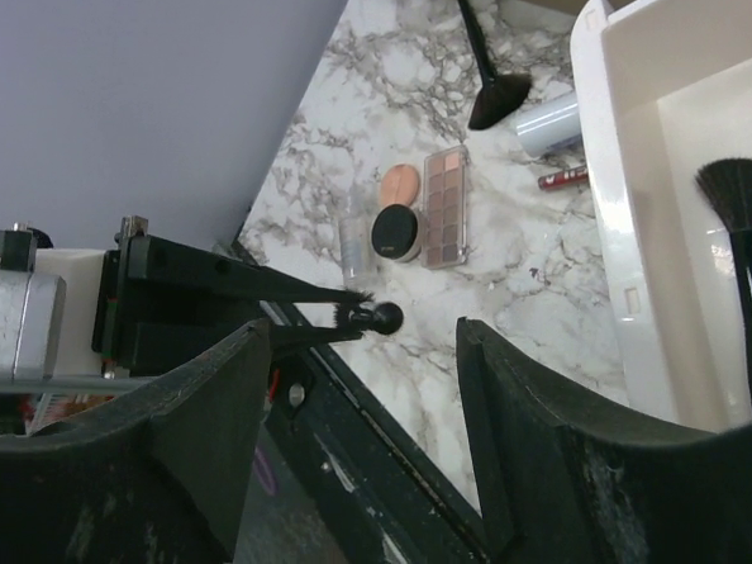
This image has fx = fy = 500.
How far is the black brush at (739, 186) from the end of the gripper fingers? Answer in metres. Approximately 0.171 m.
